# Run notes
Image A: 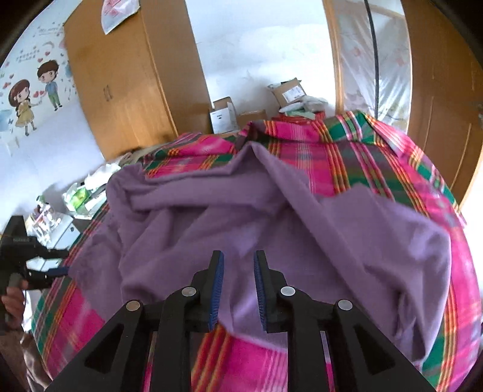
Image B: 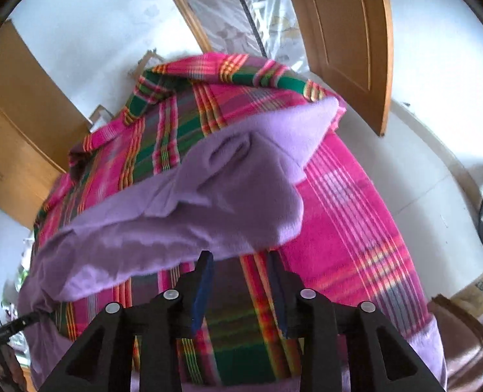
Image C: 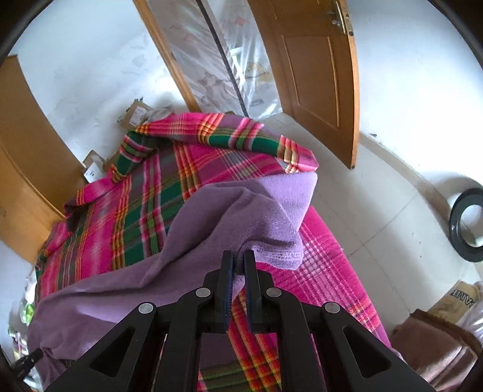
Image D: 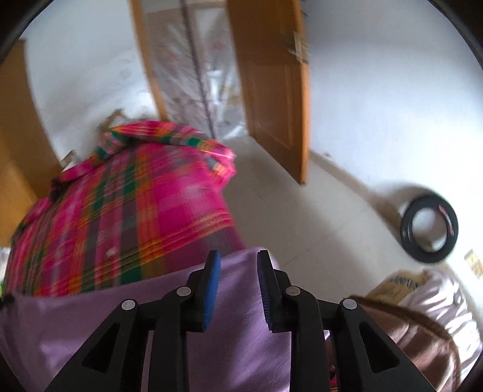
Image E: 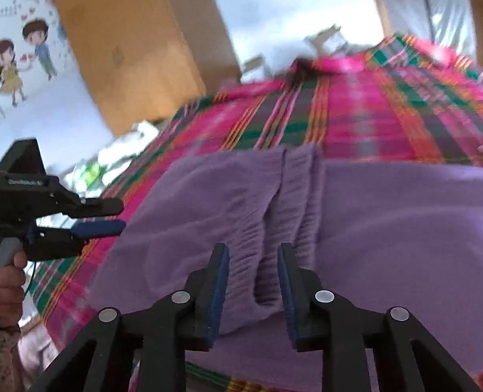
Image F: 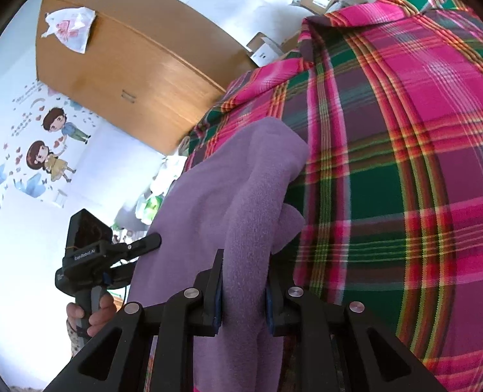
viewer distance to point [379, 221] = 0.120 m
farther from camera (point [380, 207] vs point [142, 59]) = point [142, 59]
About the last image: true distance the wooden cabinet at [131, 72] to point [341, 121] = 1.101 m
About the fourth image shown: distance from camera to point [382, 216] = 0.997 m
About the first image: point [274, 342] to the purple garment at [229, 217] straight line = 0.159 m
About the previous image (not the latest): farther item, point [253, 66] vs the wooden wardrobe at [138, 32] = point [253, 66]
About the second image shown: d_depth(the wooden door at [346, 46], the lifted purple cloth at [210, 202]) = 0.693 m
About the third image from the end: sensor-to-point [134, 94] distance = 1.096 m
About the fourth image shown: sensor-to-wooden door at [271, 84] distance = 1.132 m
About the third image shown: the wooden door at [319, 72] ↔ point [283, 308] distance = 1.274 m
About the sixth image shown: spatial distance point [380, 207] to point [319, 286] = 0.077 m
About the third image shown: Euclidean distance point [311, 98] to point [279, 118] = 0.643 m
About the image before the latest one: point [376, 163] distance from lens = 0.208 m
